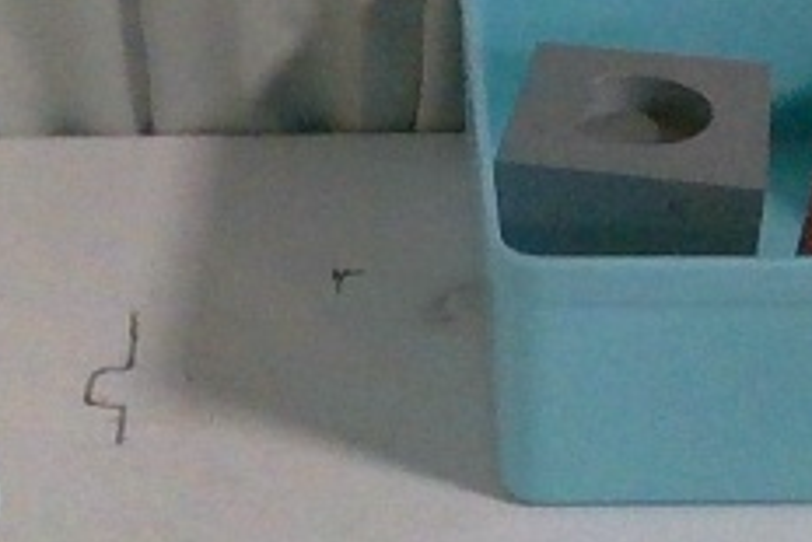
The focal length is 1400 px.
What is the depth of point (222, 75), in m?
0.623
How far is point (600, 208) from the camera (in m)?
0.456
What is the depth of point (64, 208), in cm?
58.7
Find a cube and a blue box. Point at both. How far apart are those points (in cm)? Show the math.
Cube: pixel (631, 155), depth ≈ 45.6 cm
Blue box: pixel (638, 372), depth ≈ 40.8 cm
Difference across the image ≈ 6.3 cm
Depth difference = 45.6 − 40.8 = 4.8 cm
Straight-line distance = √(difference across the image² + depth difference²) = √(6.3² + 4.8²) = 7.9 cm
